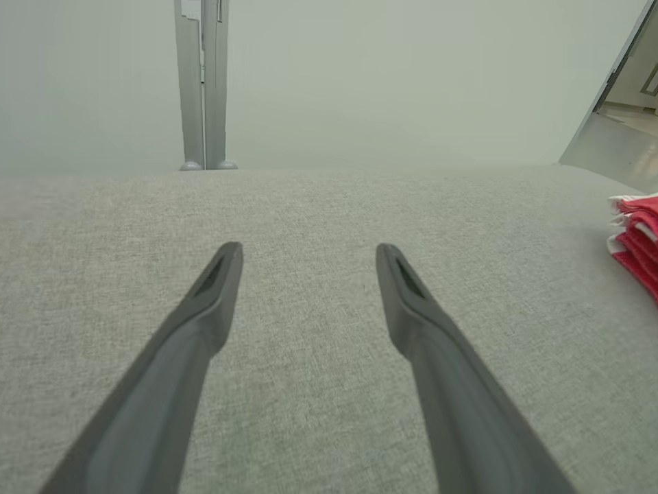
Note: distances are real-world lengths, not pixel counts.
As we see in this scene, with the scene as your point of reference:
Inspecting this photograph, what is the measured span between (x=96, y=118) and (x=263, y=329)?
52.3 cm

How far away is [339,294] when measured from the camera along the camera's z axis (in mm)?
196

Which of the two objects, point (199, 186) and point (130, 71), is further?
point (130, 71)

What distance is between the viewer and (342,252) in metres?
0.23

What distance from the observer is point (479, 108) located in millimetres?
784

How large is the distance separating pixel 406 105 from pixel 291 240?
1.907 feet

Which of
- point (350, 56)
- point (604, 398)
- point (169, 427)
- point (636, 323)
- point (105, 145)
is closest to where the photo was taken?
point (169, 427)

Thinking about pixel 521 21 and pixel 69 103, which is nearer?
pixel 69 103

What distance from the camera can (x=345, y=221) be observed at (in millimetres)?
264

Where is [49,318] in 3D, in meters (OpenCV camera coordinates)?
(-0.131, 0.034, 0.144)

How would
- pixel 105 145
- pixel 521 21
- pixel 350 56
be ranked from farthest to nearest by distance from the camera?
1. pixel 521 21
2. pixel 350 56
3. pixel 105 145

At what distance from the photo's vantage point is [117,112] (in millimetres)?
493

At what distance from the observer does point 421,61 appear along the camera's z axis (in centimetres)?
65.5

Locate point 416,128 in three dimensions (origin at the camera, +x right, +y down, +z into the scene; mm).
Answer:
(191, -260, 746)

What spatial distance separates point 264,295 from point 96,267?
95 mm

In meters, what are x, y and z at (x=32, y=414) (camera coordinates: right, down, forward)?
(-0.110, 0.063, 0.113)

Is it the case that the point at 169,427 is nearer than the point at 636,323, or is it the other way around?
the point at 169,427

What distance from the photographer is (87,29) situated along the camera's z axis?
16.41 inches

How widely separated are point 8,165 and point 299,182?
505 mm

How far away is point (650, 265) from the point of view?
10.86 inches

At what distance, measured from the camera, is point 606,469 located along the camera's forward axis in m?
0.15
